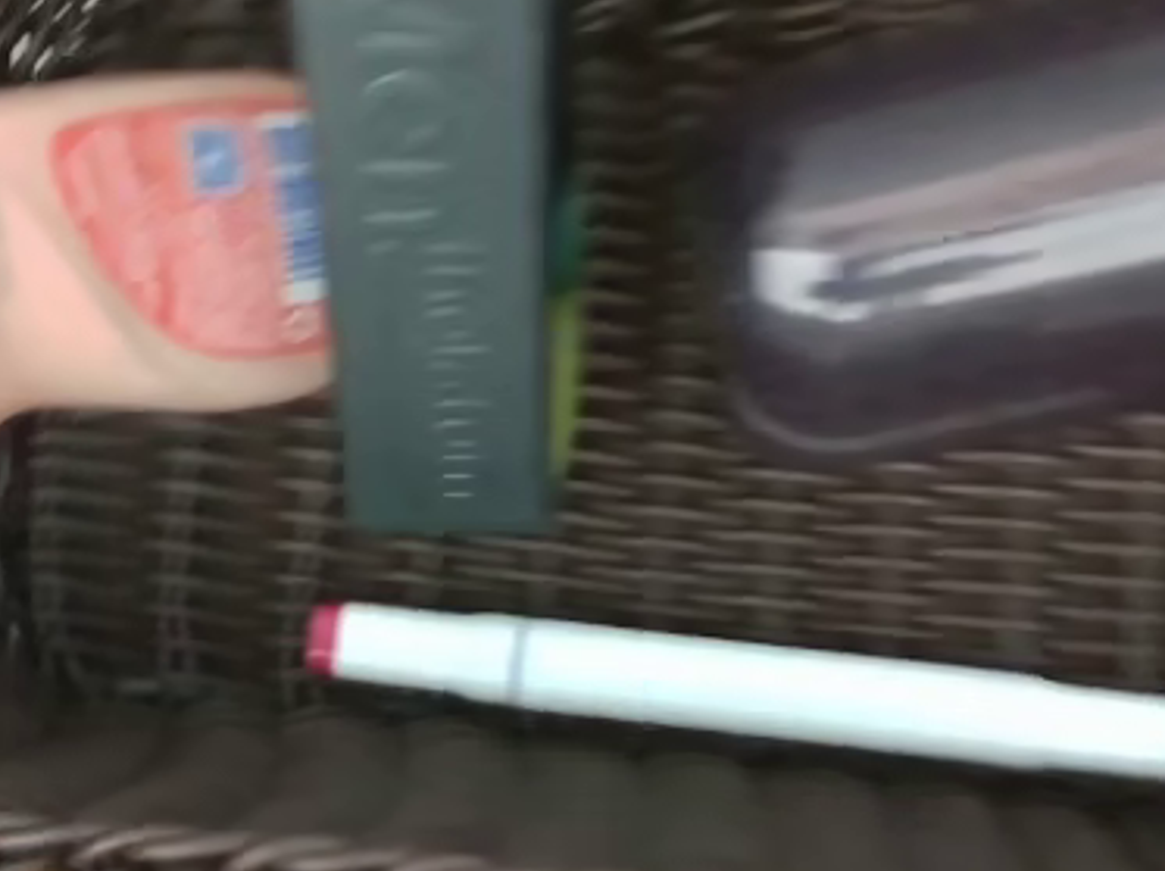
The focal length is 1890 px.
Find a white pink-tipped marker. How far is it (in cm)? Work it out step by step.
Position in the image: (757, 694)
Edge pixels: (769, 737), (780, 647)
Size in the image = √((780 − 769)² + (737 − 647)²) = 91 px
Real size ≈ 1.5 cm
Distance = focal length × real size / size in the image = 1890 × 1.5 / 91 = 31.2 cm
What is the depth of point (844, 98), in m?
0.30
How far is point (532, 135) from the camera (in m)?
0.27
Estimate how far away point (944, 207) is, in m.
0.29
